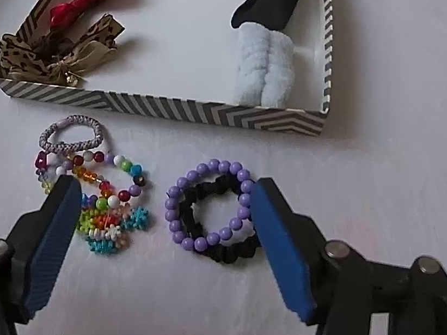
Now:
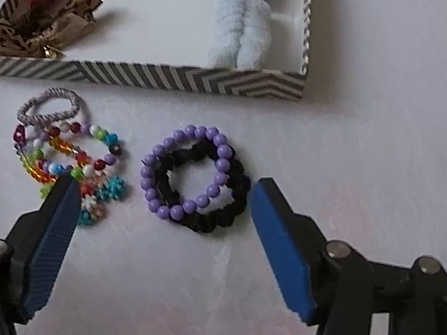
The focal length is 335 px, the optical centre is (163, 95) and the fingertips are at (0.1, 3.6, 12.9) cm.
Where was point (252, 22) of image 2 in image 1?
[276, 59]
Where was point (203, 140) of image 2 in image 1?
[226, 174]
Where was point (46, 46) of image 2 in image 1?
[67, 72]
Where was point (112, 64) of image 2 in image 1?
[137, 96]
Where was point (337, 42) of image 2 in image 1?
[355, 76]
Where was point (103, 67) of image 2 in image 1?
[127, 99]
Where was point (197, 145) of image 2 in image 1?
[220, 179]
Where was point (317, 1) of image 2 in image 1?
[338, 36]
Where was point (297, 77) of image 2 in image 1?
[319, 115]
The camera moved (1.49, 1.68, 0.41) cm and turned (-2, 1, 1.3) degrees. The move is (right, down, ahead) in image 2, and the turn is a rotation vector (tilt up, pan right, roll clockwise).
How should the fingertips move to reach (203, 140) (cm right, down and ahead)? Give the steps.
In image 1: (226, 174)
Lens distortion: too large to triangulate
Estimated depth ≈ 23.3 cm
Right of the camera = (x − centre x) × depth / focal length = (203 − 163) × 23.3 / 335 = 2.8 cm
Down from the camera = (y − centre y) × depth / focal length = (140 − 95) × 23.3 / 335 = 3.1 cm
Offset = (right, down, depth) − fingertips = (2.8, 3.1, 23.3) − (0.1, 3.6, 12.9) = (2.7, -0.5, 10.4) cm
Between the fingers? no
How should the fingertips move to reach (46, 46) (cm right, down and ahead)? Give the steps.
In image 1: (67, 72)
Lens distortion: too large to triangulate
Estimated depth ≈ 32.1 cm
Right of the camera ≈ -11.9 cm
Down from the camera ≈ -5.0 cm
Offset = (right, down, depth) − fingertips = (-11.9, -5.0, 32.1) − (0.1, 3.6, 12.9) = (-12.0, -8.6, 19.2) cm
Between the fingers? no
